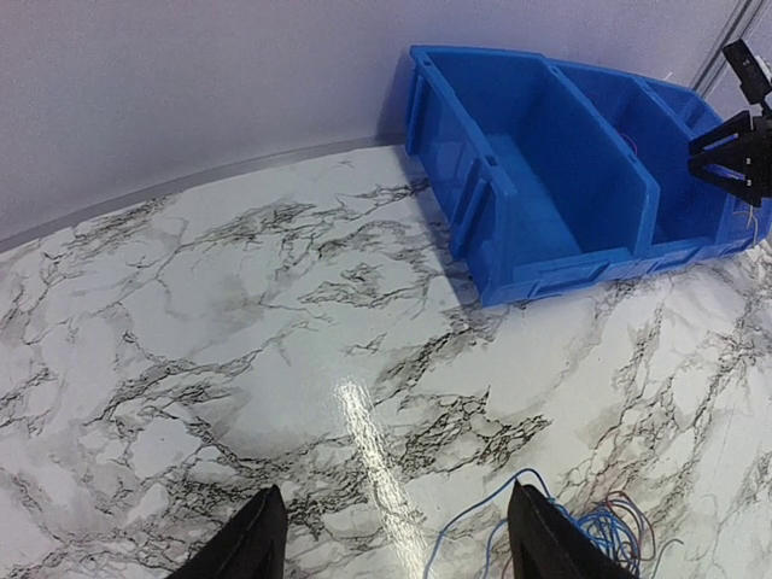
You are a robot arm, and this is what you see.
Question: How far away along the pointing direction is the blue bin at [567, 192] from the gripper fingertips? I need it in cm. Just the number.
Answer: 32

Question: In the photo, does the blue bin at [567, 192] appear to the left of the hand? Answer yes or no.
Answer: no

